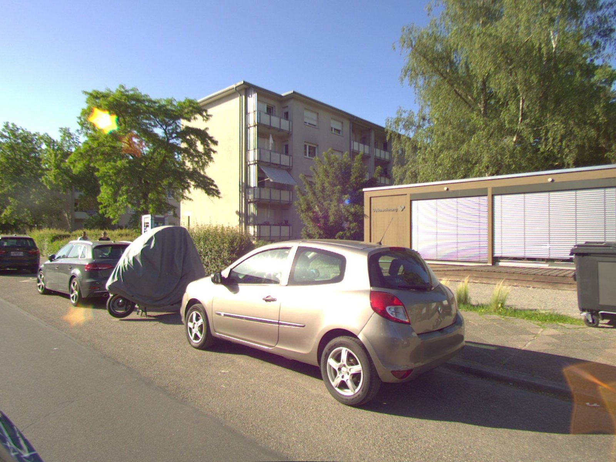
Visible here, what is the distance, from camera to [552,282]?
9.07m

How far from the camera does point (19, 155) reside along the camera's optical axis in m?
53.9

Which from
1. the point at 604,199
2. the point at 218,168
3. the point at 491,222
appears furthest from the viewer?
the point at 218,168

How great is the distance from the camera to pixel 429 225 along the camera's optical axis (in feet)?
43.6

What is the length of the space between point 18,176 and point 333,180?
177 ft

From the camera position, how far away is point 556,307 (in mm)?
7413

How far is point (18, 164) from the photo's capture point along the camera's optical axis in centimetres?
5113

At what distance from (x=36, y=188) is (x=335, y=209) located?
54.3 meters

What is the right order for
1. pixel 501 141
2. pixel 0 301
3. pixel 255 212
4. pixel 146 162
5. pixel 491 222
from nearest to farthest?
1. pixel 0 301
2. pixel 491 222
3. pixel 501 141
4. pixel 146 162
5. pixel 255 212

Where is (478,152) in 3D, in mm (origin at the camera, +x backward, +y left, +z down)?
(-17421, -7700, -3457)

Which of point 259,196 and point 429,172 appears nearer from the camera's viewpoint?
point 429,172

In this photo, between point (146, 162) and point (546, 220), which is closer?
point (546, 220)

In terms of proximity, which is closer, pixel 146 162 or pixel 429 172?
pixel 429 172

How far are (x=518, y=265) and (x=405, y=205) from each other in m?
4.09

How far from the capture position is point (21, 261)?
15629 mm

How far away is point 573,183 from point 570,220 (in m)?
0.98

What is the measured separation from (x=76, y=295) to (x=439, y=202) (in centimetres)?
1085

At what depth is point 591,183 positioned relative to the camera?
10250 mm

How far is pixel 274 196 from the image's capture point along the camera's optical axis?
28385mm

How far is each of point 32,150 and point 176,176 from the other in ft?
135

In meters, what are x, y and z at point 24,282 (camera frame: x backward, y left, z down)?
(-13.18, 9.84, 1.74)

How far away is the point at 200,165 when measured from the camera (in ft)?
91.1

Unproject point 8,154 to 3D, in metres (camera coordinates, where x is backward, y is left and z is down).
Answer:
(-53.54, 42.28, -10.46)
